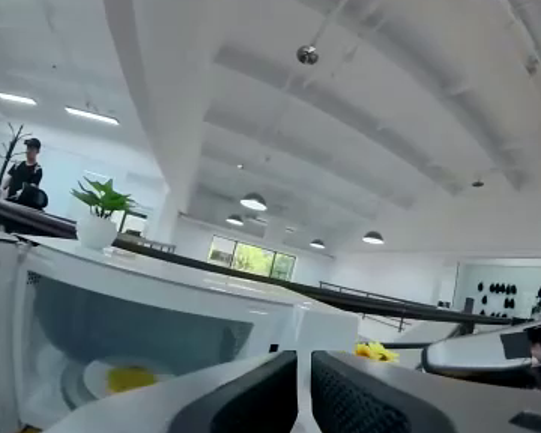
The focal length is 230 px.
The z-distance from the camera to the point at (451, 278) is 4.53 m.
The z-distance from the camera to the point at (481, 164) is 3.05 m.
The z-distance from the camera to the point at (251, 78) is 3.11 m.
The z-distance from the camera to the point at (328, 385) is 0.08 m.
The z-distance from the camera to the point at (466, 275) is 4.53 m.
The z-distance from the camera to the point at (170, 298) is 0.23 m.
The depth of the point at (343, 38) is 2.18 m.
